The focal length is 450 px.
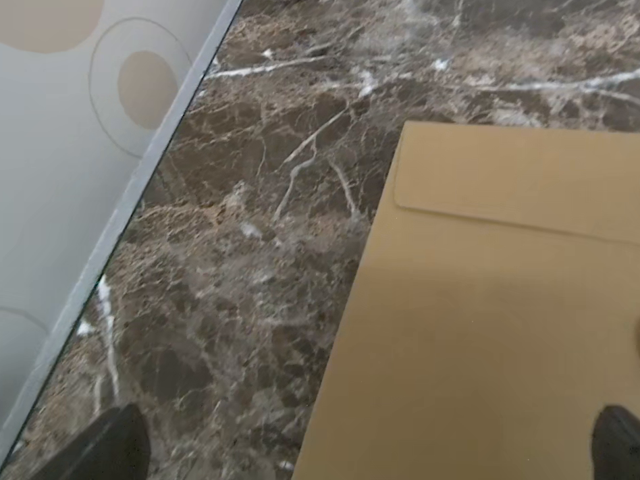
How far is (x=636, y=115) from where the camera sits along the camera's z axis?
17.9cm

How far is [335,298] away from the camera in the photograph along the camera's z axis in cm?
20.5

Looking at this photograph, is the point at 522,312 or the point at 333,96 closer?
the point at 522,312

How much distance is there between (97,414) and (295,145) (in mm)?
153

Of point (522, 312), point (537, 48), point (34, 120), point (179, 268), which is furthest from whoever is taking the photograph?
point (34, 120)

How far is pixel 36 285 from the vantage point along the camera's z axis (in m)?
0.306

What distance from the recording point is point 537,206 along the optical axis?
17.8 cm

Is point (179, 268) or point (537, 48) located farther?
point (179, 268)

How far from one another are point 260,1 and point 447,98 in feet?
0.627

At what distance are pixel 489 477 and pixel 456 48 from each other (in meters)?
0.192

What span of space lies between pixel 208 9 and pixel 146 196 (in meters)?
0.206

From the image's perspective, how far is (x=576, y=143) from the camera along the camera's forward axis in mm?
182

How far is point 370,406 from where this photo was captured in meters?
0.176

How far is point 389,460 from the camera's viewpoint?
16.7 cm

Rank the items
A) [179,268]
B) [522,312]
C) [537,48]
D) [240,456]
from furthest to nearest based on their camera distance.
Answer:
[179,268] > [537,48] > [240,456] > [522,312]

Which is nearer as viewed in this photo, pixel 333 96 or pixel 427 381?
pixel 427 381

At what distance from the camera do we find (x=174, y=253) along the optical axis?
255mm

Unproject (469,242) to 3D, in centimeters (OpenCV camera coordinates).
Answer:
(6.3, 0.0, 18.6)

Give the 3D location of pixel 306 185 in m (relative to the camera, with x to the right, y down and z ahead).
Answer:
(-0.006, -0.028, 0.238)

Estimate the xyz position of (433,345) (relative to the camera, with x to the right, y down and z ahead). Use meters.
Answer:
(0.044, 0.037, 0.176)

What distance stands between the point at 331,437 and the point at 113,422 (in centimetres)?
8.8

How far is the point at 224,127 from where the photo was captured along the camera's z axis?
287mm

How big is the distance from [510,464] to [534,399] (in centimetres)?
2.1
